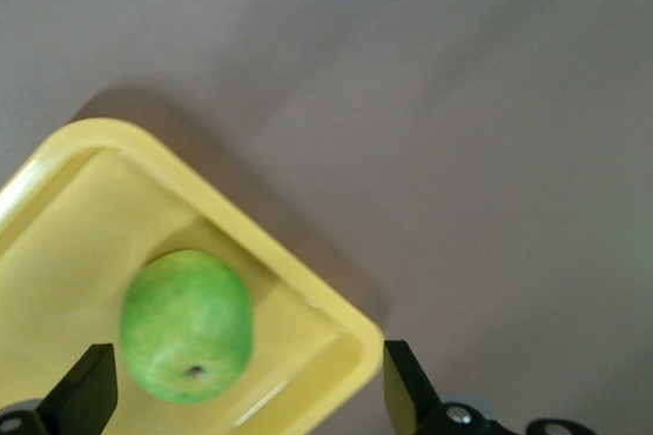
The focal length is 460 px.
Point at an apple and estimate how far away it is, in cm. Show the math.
Position in the image: (186, 326)
Opposite edges: (186, 249), (186, 403)
Size in pixels = 403 - 249 = 154 px
Physical size ≈ 8.4 cm
Distance from the camera = focal length × physical size / size in pixels = 460 × 8.4 / 154 = 25.1 cm
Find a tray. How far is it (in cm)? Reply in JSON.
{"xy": [88, 141], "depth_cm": 22.4}
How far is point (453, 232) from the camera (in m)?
0.331
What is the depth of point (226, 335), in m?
0.240
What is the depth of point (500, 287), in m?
0.362
